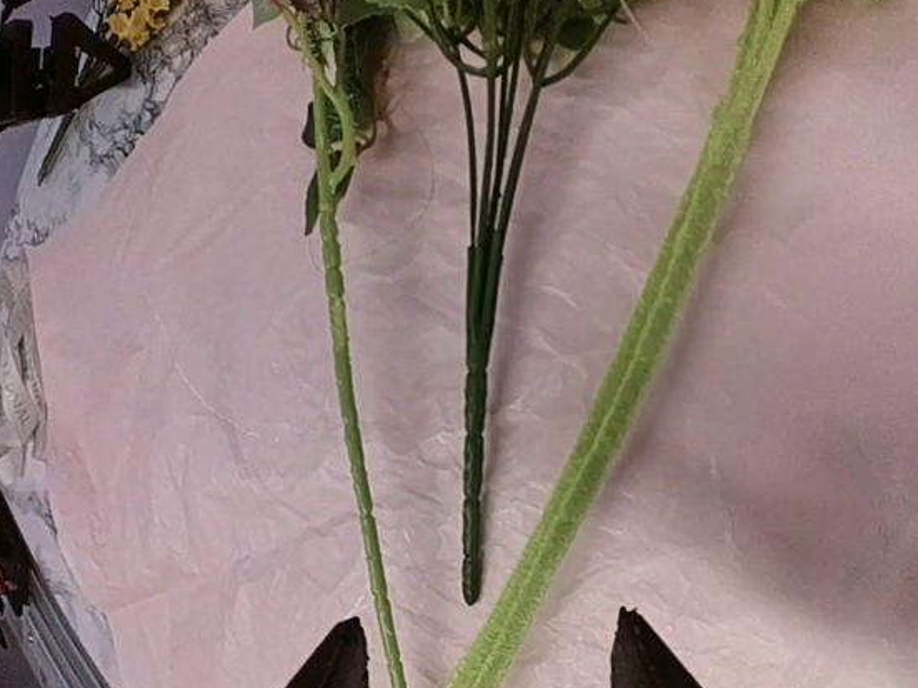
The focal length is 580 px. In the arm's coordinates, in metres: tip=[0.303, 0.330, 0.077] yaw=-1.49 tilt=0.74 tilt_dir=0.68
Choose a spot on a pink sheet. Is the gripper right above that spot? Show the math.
Pink sheet: pixel (813, 515)
Going straight down, the gripper lands at: (593, 571)
Error right in the picture: about 0.060 m
Error up in the picture: about 0.015 m
Picture right, in the arm's axes = (cos(yaw), sin(yaw)) = (cos(-1.49), sin(-1.49)) = (0.081, -0.997)
Picture up, in the arm's axes = (-sin(yaw), cos(yaw)) = (0.997, 0.081)
Move = error right * picture right + error up * picture up = 0.060 * (0.081, -0.997) + 0.015 * (0.997, 0.081) = (0.020, -0.059) m
New position = tip + move = (0.303, 0.330) + (0.020, -0.059) = (0.323, 0.271) m
Length of the move = sqrt(0.020^2 + (-0.059)^2) = 0.062 m
Lined up (within 0.02 m)? 0.062 >= 0.02, so no
